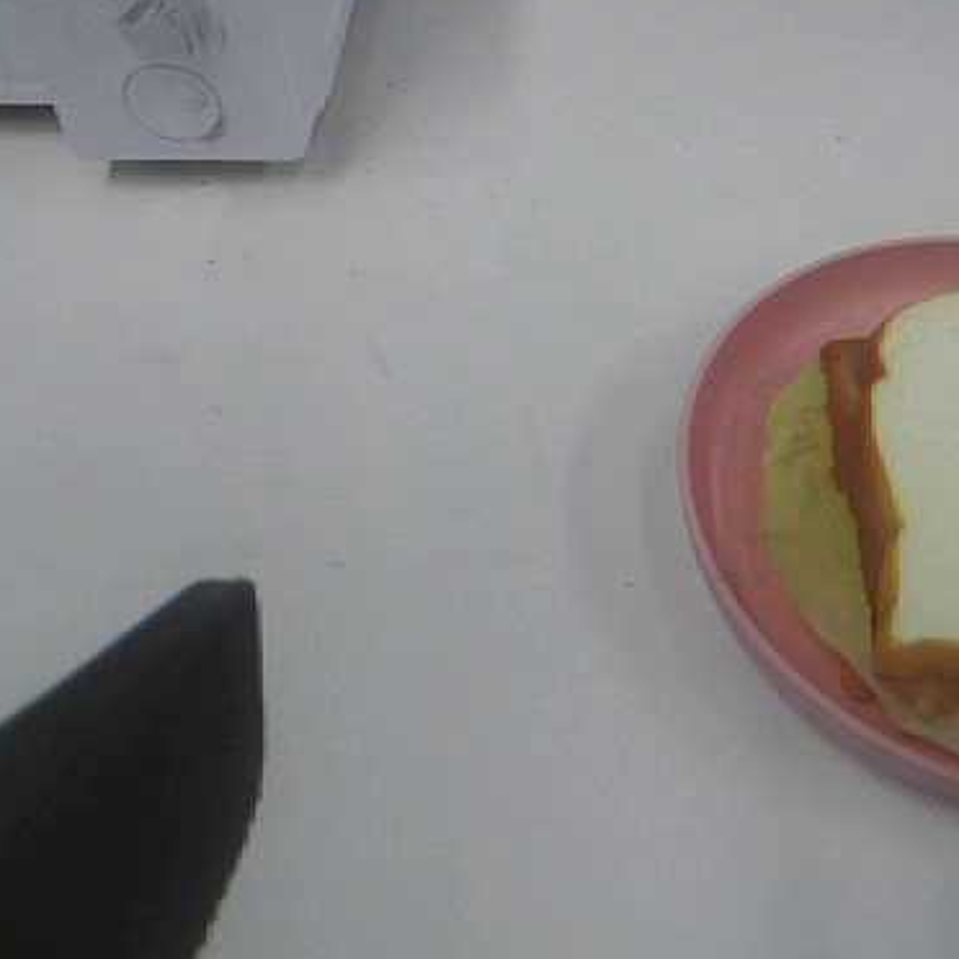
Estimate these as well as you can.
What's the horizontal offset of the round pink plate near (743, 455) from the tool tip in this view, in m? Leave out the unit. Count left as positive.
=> -0.042
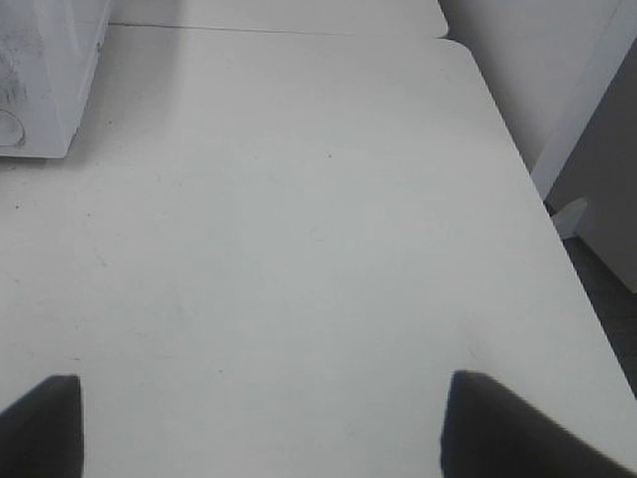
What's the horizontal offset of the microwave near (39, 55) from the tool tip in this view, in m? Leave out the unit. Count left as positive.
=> 0.151
